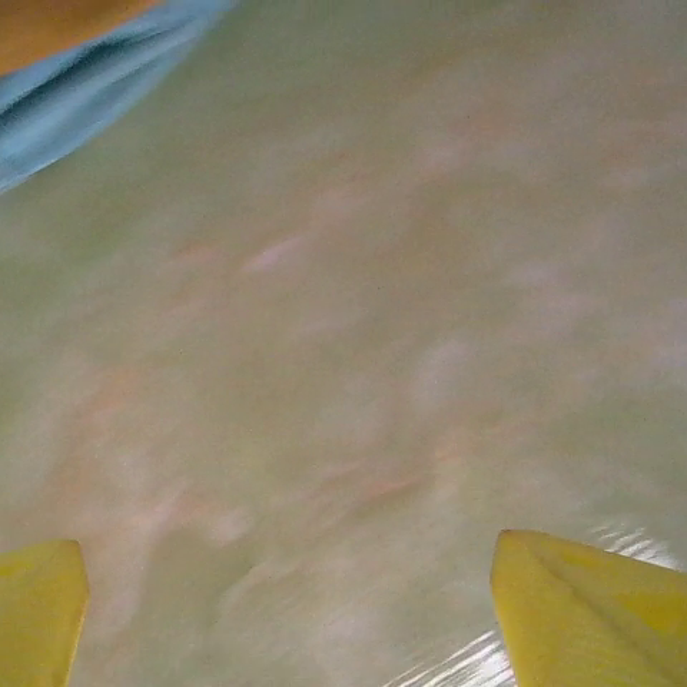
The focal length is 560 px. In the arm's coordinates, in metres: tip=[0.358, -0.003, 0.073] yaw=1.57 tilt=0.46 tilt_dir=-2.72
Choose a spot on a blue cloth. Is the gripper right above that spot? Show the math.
Blue cloth: at (5, 138)
Where the gripper would land: (332, 473)
Offset right in the image ≈ -0.083 m
Offset up in the image ≈ 0.092 m
Image right, in the arm's axes = (cos(yaw), sin(yaw)) = (cos(1.57), sin(1.57)) = (0.001, 1.000)
Image up, in the arm's axes = (-sin(yaw), cos(yaw)) = (-1.000, 0.001)
Move = offset right × image right + offset up × image up = -0.083 × (0.001, 1.000) + 0.092 × (-1.000, 0.001) = (-0.092, -0.083) m
Target = tip + move = (0.358, -0.003) + (-0.092, -0.083) = (0.266, -0.086) m
Length of the move = √((-0.092)² + (-0.083)²) = 0.124 m
Lined up (within 0.02 m)? 0.124 ≥ 0.02, so no
